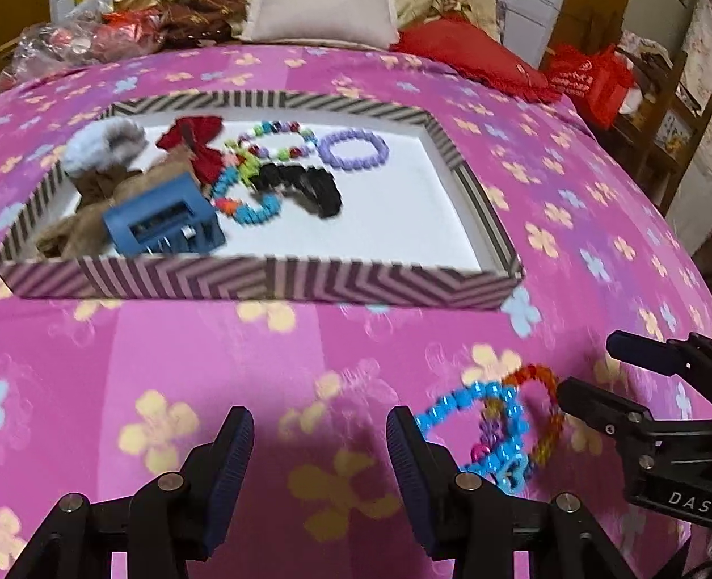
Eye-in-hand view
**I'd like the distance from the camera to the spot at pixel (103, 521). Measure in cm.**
5.2 cm

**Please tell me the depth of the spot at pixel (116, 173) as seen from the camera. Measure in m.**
0.210 m

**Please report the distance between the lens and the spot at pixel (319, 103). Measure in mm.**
308 mm

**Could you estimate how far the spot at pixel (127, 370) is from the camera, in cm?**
14.7 cm

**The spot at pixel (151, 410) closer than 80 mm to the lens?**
no

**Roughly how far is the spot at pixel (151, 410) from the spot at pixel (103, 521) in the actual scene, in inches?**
3.7 in

